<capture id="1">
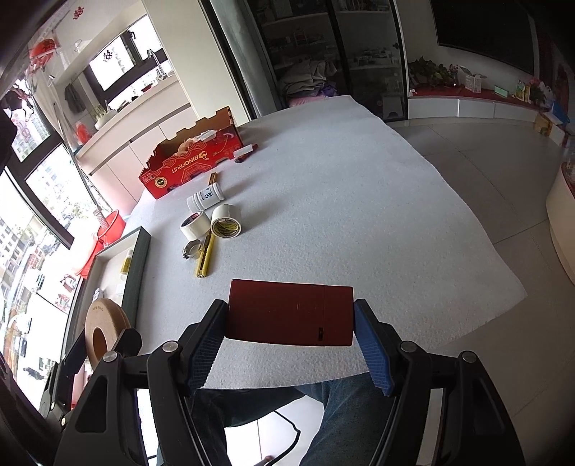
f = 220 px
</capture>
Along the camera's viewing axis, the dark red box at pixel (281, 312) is 11 centimeters out.
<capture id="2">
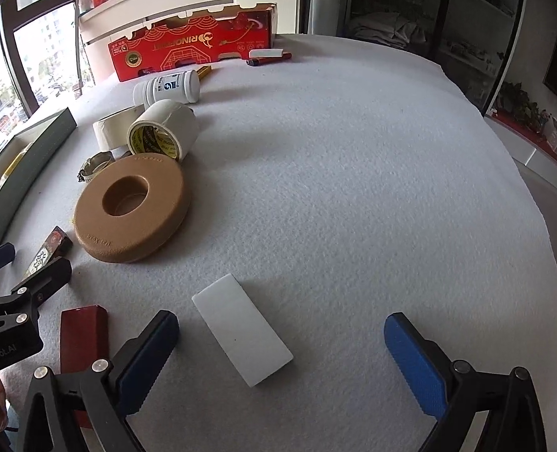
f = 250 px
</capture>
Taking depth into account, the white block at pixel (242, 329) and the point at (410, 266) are 10 centimeters apart.
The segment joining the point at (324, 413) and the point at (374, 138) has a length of 20 centimeters.
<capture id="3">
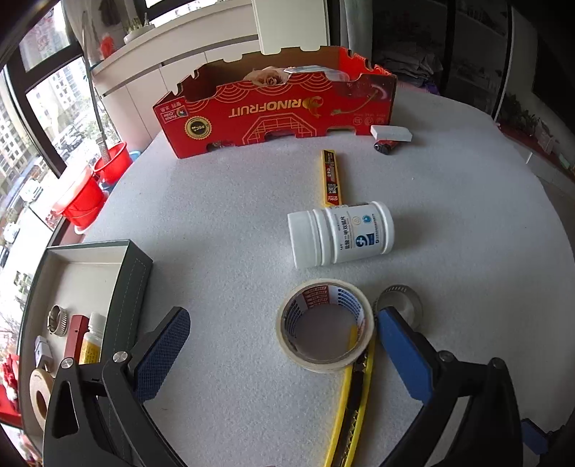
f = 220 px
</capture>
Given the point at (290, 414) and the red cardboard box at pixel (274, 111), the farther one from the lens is the red cardboard box at pixel (274, 111).
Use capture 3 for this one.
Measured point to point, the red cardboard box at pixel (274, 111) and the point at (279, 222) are 14 centimeters apart.
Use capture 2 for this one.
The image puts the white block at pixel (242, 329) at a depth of 10 centimeters.
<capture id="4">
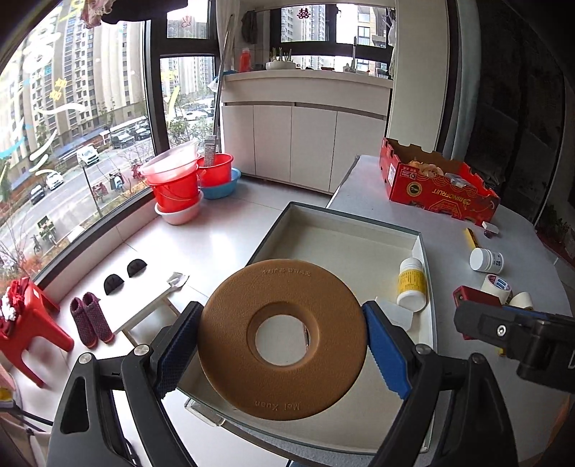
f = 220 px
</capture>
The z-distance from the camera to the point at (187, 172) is 110 centimeters.
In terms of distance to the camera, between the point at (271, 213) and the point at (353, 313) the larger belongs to the point at (271, 213).
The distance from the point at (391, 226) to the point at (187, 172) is 112 centimeters.
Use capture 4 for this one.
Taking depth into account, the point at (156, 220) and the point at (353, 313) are 148 centimeters apart.
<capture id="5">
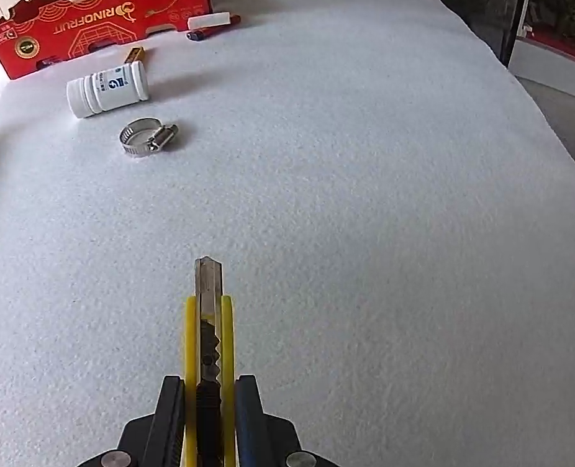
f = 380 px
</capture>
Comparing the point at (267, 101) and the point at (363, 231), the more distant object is the point at (267, 101).
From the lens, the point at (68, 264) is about 21 centimeters away.
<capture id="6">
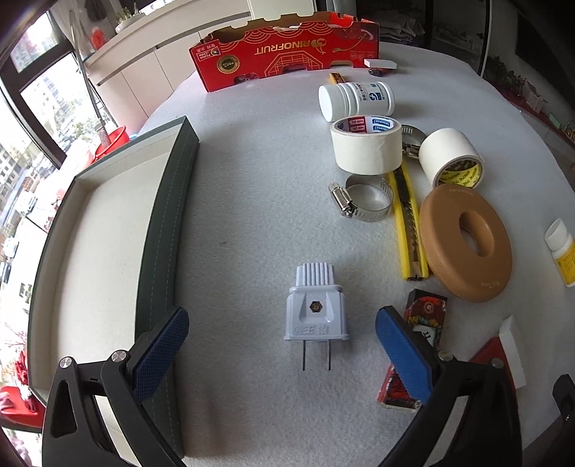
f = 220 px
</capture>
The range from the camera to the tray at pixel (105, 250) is 16 centimeters.
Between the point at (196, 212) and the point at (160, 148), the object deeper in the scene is the point at (160, 148).
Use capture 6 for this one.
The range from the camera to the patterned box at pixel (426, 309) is 10 centimeters.
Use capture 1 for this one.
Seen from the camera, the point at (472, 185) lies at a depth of 92 centimeters.
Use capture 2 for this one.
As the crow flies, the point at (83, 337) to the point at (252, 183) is 14 centimeters.
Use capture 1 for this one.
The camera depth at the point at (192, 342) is 7 centimeters.
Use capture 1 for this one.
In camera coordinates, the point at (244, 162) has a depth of 49 centimeters.
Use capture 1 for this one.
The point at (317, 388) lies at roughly 35 centimeters from the camera.
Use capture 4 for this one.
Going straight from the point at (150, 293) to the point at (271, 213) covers 87 centimeters.
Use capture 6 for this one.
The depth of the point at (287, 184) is 16 centimeters.
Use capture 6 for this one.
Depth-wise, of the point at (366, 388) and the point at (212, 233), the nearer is the point at (366, 388).
